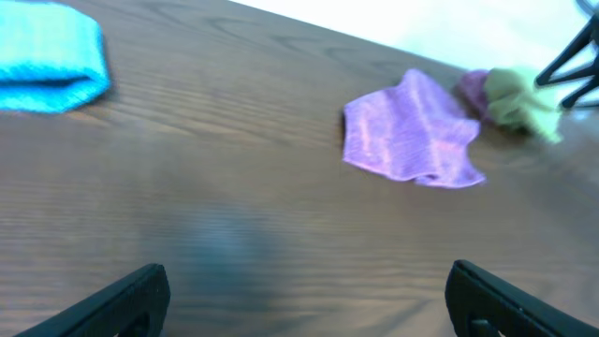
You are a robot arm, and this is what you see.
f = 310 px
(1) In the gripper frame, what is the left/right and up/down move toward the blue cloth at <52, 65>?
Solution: 19.8 cm to the left / 4.1 cm up.
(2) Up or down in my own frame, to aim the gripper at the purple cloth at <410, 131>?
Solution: Down.
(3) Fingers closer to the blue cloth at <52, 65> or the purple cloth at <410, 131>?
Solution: The blue cloth.
